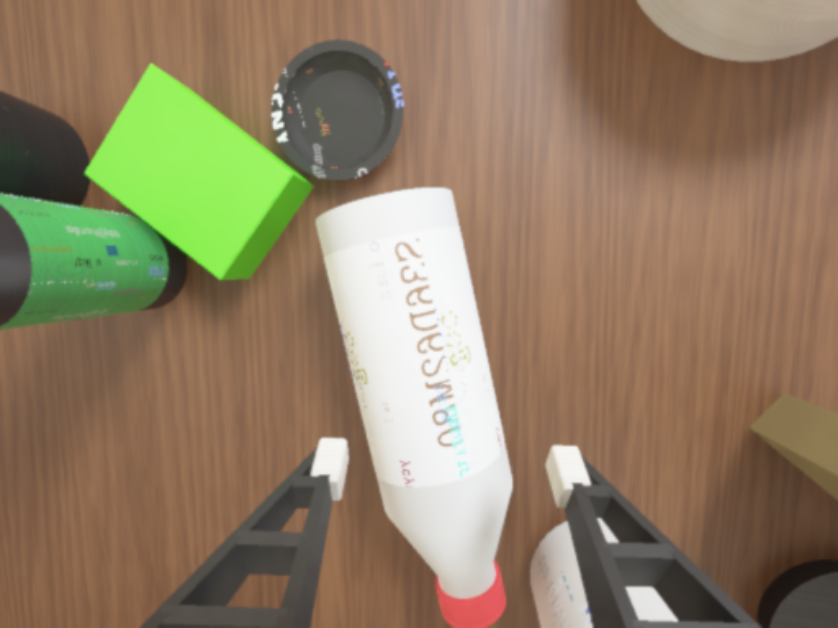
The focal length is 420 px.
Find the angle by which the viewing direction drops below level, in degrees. 82
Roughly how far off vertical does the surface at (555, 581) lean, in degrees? 0
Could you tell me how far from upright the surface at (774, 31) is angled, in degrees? 2
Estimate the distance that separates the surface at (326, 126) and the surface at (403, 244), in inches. 3.6
